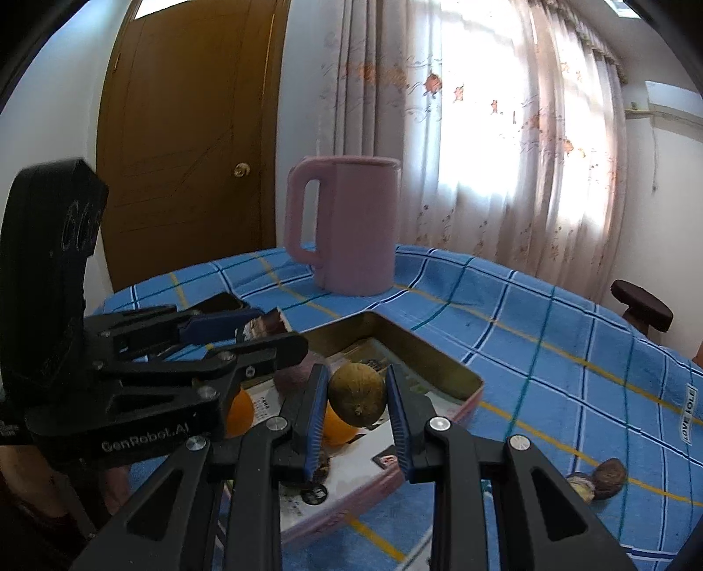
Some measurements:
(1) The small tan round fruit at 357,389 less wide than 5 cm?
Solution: Yes.
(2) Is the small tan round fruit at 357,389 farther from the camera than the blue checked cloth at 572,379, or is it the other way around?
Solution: The blue checked cloth.
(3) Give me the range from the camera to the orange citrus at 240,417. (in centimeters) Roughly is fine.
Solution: Approx. 17 cm.
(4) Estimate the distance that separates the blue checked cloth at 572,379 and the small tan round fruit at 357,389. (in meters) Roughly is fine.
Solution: Approx. 0.30 m.
